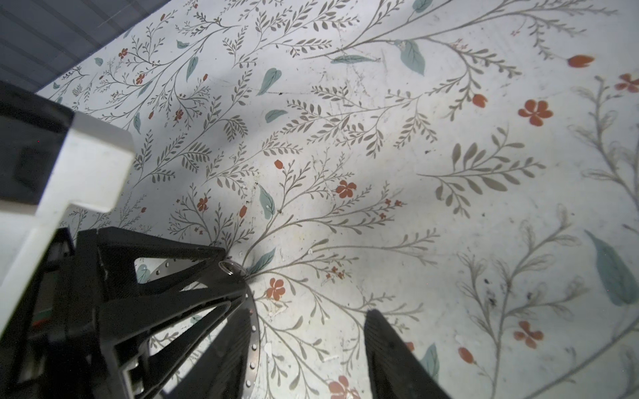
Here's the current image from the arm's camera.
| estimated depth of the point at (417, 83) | 17.2 cm |
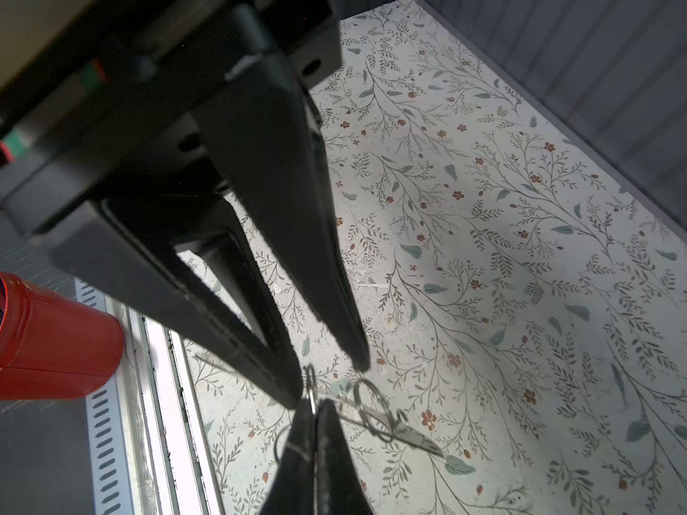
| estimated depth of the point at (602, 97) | 51.7 cm |
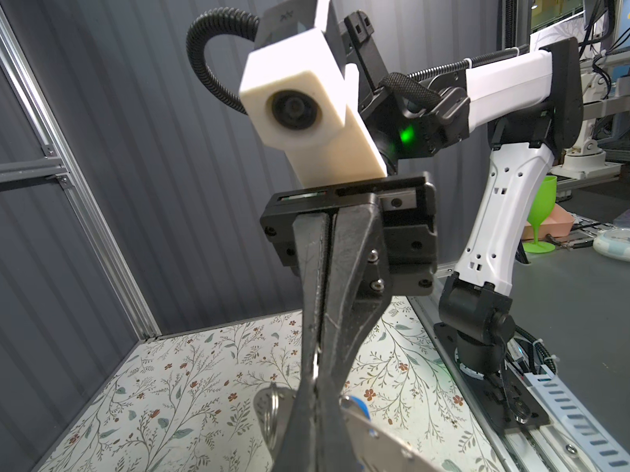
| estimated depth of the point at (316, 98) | 10.1 cm |
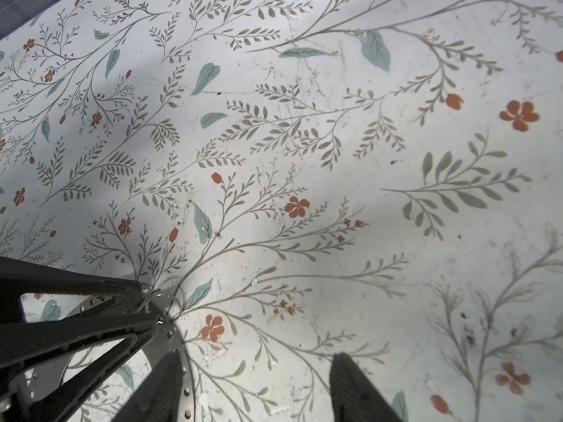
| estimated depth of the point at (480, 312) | 14.1 cm |
